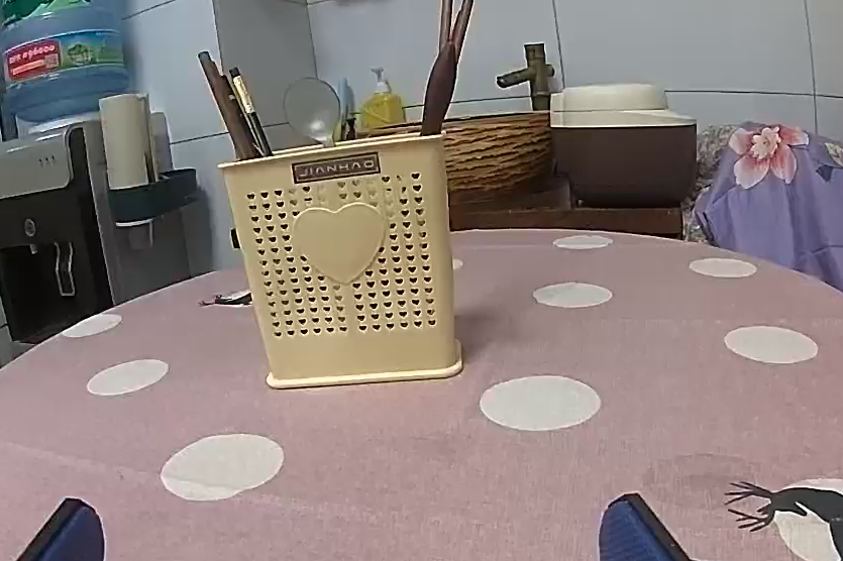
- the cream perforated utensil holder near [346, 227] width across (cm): 13.0
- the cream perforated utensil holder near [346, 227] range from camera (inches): 14.8
